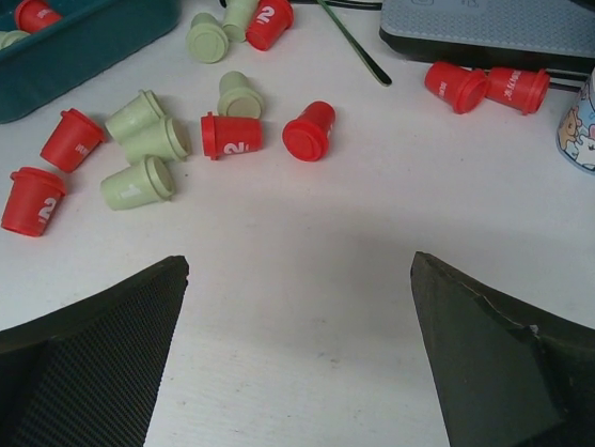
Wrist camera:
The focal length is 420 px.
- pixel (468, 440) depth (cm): 10.1
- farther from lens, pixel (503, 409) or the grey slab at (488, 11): grey slab at (488, 11)
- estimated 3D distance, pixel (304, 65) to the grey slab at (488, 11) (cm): 15.6
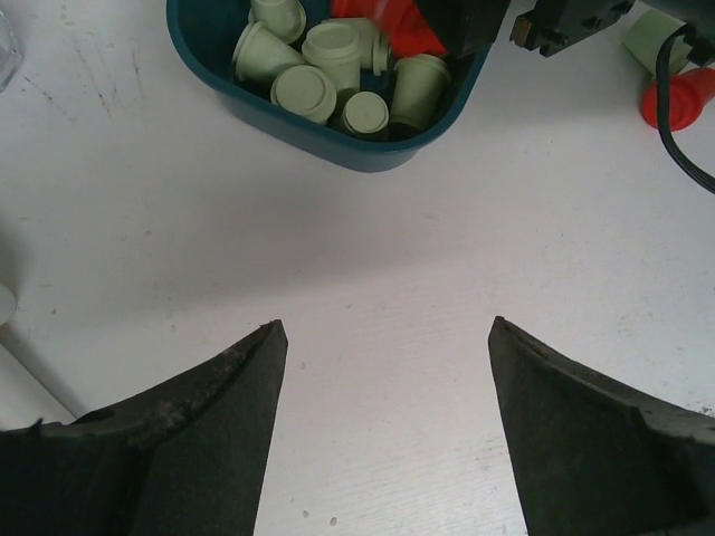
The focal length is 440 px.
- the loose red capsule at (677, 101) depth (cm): 27.9
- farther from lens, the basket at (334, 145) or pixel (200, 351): pixel (200, 351)
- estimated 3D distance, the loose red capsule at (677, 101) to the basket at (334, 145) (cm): 23.0
